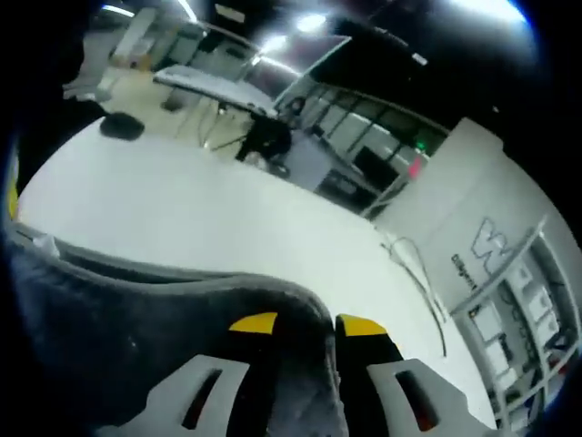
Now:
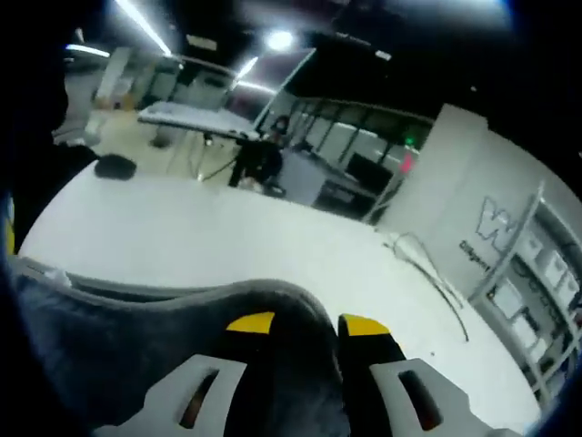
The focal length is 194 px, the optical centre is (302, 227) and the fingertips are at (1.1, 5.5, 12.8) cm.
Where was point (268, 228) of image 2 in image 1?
[267, 212]
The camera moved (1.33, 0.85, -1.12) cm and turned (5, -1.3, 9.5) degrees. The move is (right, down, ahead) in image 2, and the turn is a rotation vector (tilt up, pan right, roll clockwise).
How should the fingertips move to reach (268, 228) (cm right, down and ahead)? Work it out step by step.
Same point in image 1: (267, 212)
Lens distortion: small
Without the rotation = (267, 212) rotated by (-5, 1.3, -9.5) degrees = (271, 234)
Disparity in y = 234 - 228 = 6 px, too small to triangulate
Depth by eye: about 34.5 cm
Right of the camera = (x - centre x) * depth / focal length = (268 - 302) * 34.5 / 194 = -6.0 cm
Down from the camera = (y - centre y) * depth / focal length = (228 - 227) * 34.5 / 194 = 0.2 cm
Offset = (right, down, depth) - fingertips = (-6.0, 0.2, 34.5) - (1.1, 5.5, 12.8) = (-7.1, -5.3, 21.7) cm
Would closing now pinch that exact spot? no
